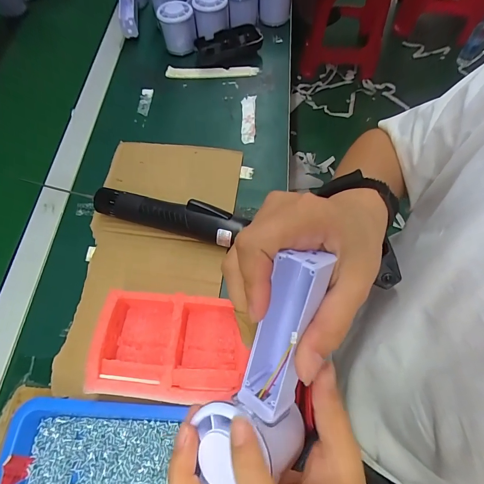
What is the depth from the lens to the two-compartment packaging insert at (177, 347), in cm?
31.8
